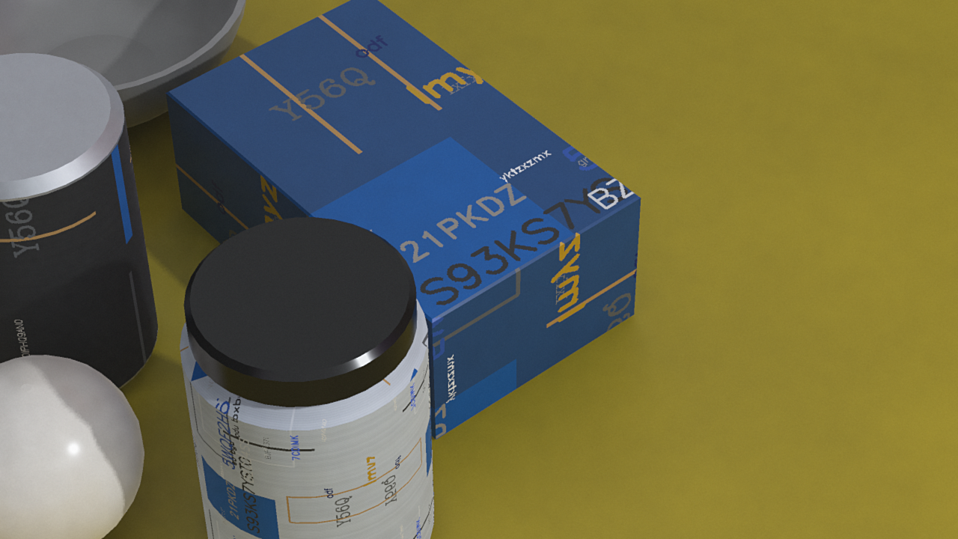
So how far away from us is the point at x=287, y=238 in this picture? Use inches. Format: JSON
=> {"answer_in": 26.7}
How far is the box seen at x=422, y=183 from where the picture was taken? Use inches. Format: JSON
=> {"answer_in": 30.5}
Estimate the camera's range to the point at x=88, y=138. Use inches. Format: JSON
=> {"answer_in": 28.3}
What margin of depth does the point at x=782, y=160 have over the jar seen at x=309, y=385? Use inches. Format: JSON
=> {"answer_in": 9.2}
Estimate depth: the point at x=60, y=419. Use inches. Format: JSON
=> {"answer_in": 27.3}
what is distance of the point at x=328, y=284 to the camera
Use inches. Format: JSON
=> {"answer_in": 26.2}
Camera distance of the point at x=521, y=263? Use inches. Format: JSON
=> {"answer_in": 29.4}
